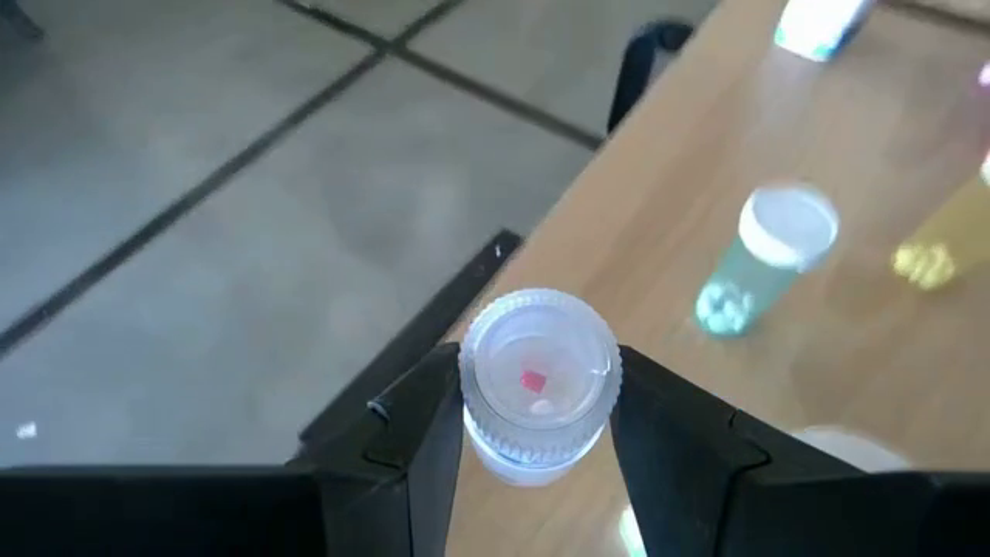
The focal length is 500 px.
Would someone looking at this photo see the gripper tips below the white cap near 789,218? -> Yes.
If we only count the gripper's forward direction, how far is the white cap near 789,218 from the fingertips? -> Around 5.1 centimeters to go.
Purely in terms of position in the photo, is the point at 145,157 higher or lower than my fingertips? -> The point at 145,157 is higher in the photo.
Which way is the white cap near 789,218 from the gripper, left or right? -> I'd say right.
